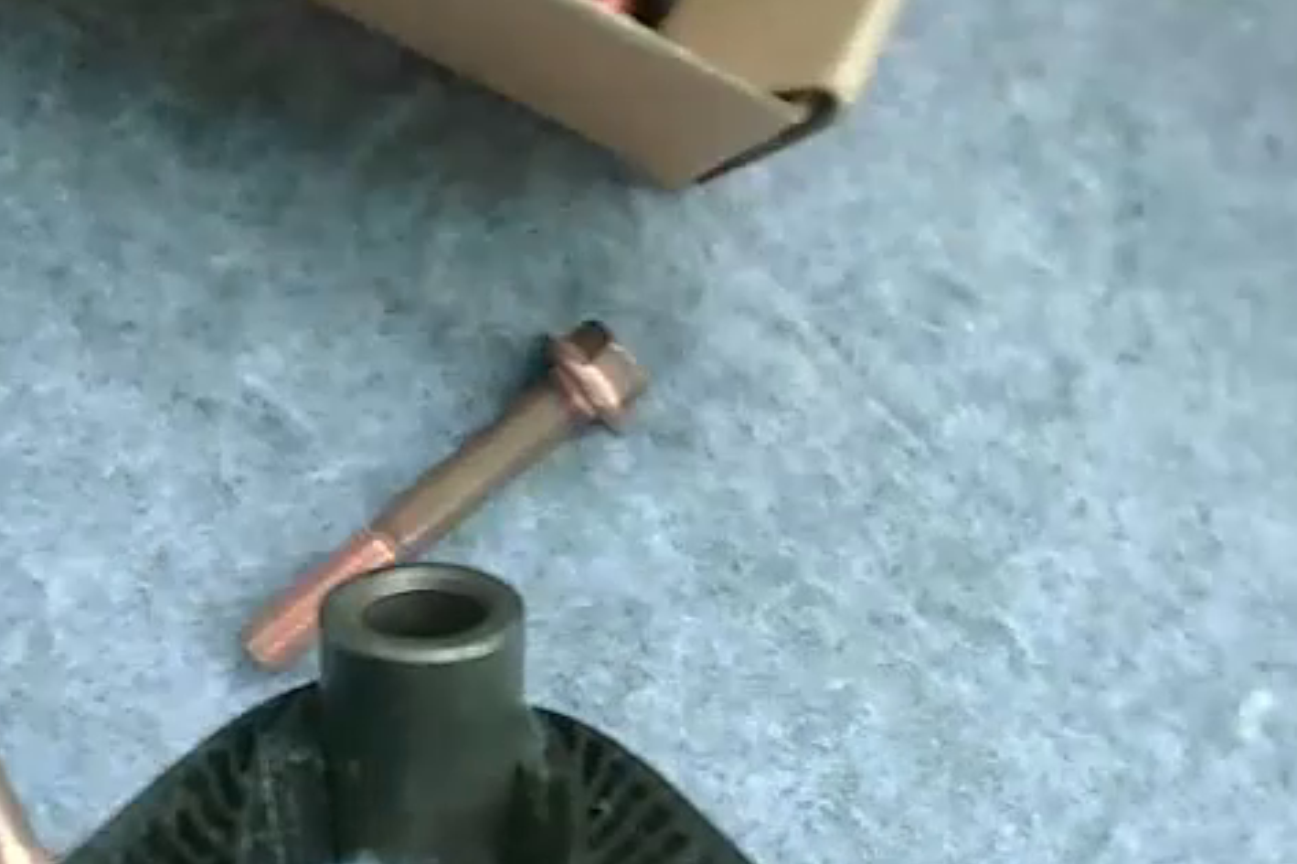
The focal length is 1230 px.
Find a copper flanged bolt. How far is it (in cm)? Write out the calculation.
Position in the image: (456, 495)
Endpoints: (244, 629), (625, 351)
Size in the image = √((625 − 244)² + (629 − 351)²) = 472 px
True size ≈ 7.4 cm
Depth = focal length × true size / size in the image = 1230 × 7.4 / 472 = 19.3 cm
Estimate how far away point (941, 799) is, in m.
0.209
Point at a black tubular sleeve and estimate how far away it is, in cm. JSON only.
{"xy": [420, 665], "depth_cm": 10.5}
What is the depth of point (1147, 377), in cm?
21.1
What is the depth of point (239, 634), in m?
0.197
